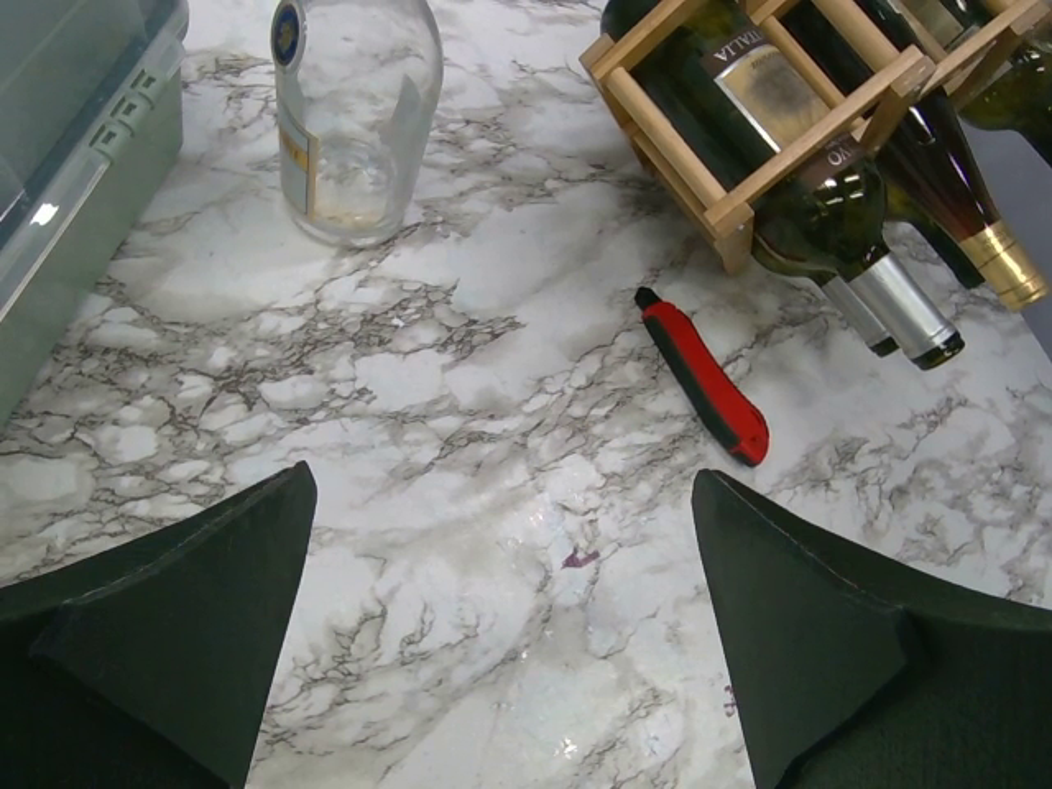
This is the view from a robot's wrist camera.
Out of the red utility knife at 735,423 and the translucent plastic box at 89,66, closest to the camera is the translucent plastic box.
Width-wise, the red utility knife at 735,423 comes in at 31 mm.
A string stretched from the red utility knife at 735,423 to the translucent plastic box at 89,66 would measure 432 mm.
